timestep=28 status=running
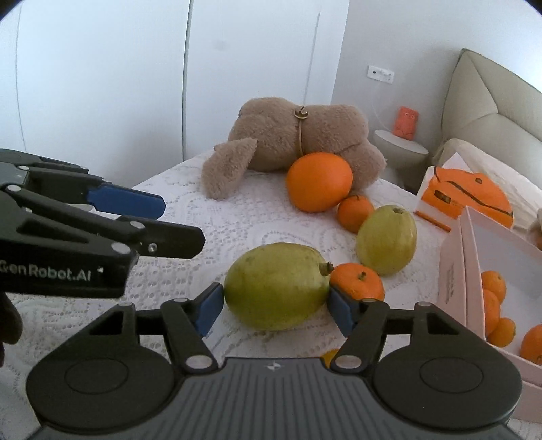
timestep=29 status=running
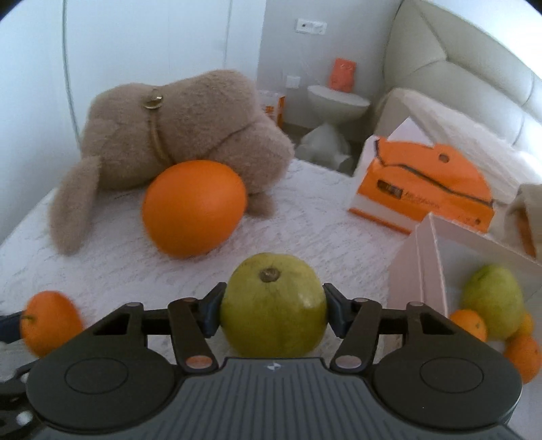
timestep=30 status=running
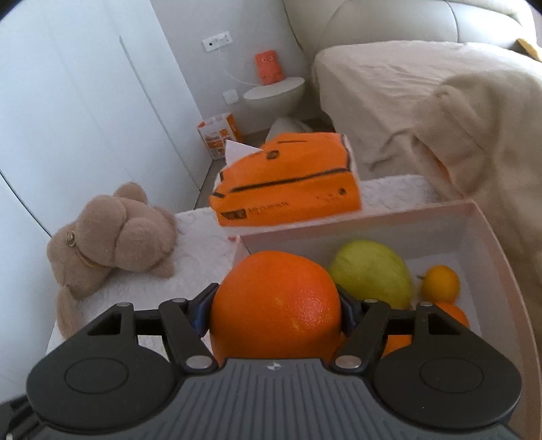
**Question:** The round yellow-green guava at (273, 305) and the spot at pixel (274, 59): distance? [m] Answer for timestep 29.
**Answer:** 1.587

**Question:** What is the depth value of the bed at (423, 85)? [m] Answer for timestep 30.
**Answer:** 0.407

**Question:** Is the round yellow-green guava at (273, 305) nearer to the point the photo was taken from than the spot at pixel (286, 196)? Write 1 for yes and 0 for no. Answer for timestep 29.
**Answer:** 1

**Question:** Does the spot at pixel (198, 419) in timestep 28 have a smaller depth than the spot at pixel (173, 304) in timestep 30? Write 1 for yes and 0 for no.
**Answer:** 1

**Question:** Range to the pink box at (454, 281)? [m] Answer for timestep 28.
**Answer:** 0.180

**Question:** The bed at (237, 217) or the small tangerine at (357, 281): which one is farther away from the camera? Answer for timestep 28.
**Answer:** bed

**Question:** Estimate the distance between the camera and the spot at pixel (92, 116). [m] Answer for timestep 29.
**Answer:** 0.172

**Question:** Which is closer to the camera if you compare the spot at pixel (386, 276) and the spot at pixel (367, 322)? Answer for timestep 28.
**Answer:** spot at pixel (367, 322)

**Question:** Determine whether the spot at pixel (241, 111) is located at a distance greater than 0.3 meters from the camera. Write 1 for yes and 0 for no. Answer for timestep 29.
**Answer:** 0

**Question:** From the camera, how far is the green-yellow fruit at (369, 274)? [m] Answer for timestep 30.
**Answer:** 0.159

